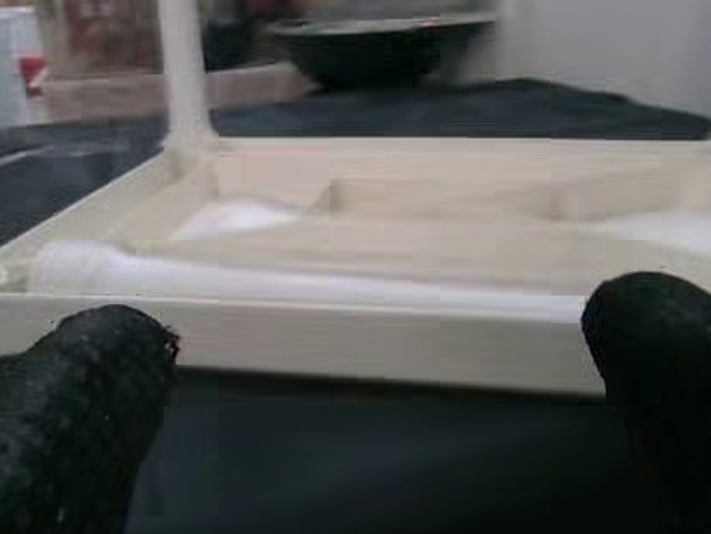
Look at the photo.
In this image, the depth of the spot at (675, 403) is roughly 3.2 inches.
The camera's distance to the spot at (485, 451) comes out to 10.3 inches.
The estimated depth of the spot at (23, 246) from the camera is 13.9 inches.
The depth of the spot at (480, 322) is 10.5 inches.
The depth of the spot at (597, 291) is 4.0 inches.
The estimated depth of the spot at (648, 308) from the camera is 3.5 inches.
